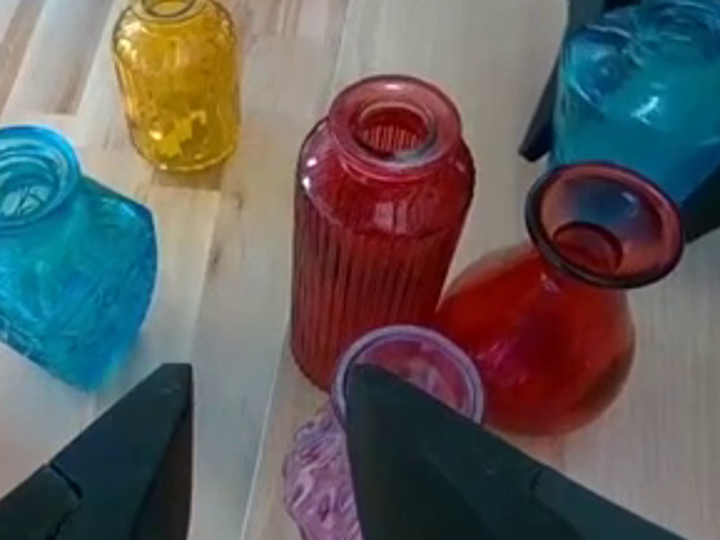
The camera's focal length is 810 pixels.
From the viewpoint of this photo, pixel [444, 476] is 76 millimeters away.
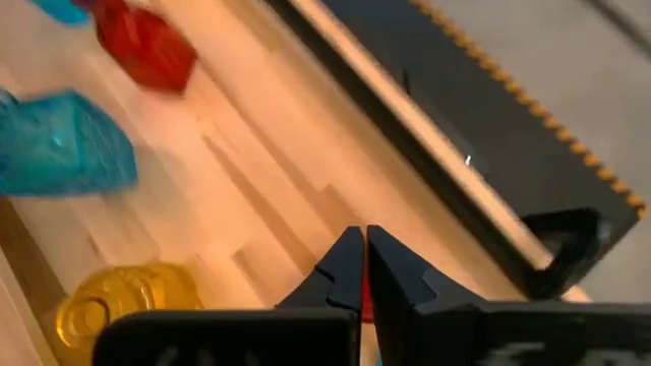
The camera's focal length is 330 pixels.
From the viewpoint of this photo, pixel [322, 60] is 336 millimeters away.
